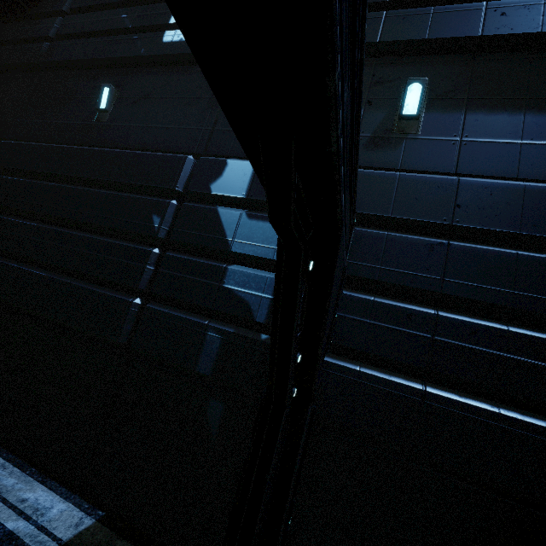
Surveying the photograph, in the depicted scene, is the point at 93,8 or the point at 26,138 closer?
the point at 26,138

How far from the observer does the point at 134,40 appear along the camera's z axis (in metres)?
6.51

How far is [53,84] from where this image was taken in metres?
7.31

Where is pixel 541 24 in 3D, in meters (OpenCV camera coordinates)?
(3.93, -3.64, 4.00)

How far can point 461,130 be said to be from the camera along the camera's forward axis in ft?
13.5

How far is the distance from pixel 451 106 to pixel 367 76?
4.98ft

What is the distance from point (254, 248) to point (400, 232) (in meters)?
2.13

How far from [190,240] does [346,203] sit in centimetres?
290

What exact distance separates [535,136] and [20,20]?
13.7 meters

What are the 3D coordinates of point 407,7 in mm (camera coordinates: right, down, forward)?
(2363, -4673, 4801)

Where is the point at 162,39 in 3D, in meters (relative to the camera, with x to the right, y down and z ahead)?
(-2.52, -5.33, 6.23)

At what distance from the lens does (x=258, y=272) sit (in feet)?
13.7

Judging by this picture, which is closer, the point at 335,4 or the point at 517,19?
the point at 335,4

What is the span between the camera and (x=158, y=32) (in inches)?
250

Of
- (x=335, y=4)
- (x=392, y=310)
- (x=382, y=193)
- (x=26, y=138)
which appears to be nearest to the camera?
(x=335, y=4)

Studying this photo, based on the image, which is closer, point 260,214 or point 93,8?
point 260,214

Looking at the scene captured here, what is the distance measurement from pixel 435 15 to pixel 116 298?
23.4 feet

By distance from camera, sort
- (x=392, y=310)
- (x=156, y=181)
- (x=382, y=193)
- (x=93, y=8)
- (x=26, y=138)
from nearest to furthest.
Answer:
(x=392, y=310), (x=382, y=193), (x=156, y=181), (x=26, y=138), (x=93, y=8)

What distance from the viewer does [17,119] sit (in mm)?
7320

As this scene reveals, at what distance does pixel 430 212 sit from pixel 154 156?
4954 millimetres

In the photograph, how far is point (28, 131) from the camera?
703 cm

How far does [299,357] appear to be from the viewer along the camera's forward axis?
278cm

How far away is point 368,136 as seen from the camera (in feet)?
14.7
